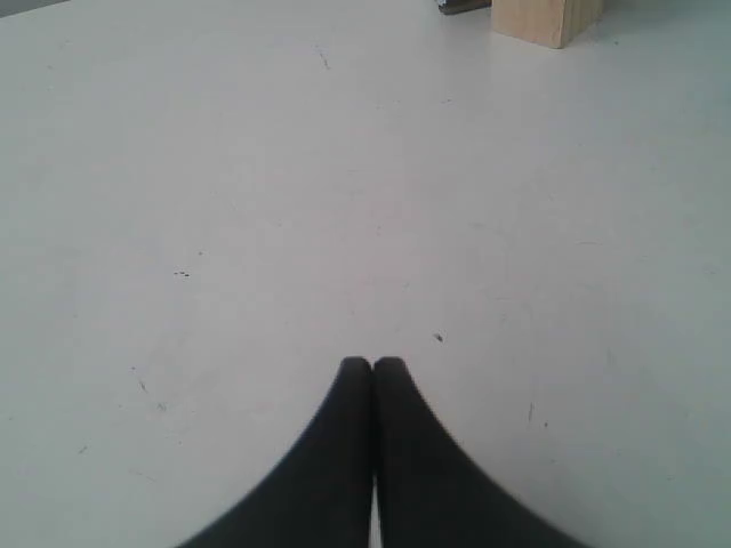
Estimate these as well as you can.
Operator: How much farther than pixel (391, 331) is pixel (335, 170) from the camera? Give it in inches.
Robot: 4.5 inches
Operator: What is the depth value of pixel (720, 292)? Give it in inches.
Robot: 11.4 inches
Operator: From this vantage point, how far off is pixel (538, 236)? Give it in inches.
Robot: 13.2 inches
